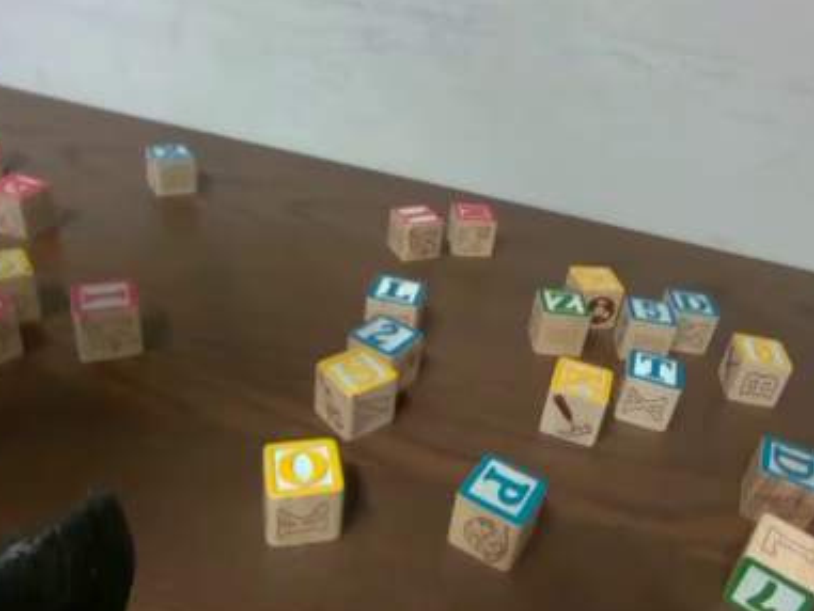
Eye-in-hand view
In terms of the image's left and right, which way does the block @ (496,505) go to reach the numbered cube @ (772,590)?

right

Quick one: the block @ (496,505) wider than 0.07 m?

no

